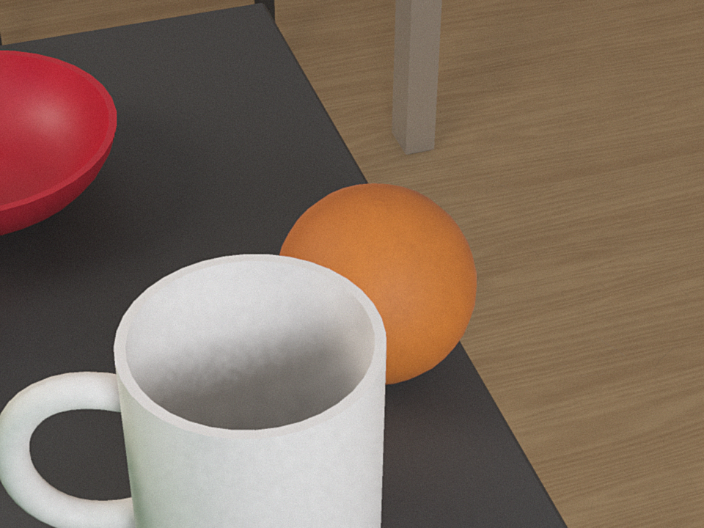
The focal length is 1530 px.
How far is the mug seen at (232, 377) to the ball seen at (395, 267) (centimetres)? 6.1 cm
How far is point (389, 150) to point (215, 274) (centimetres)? 161.6 cm
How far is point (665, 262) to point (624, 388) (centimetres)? 23.3 cm
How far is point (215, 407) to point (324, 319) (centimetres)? 5.1 cm
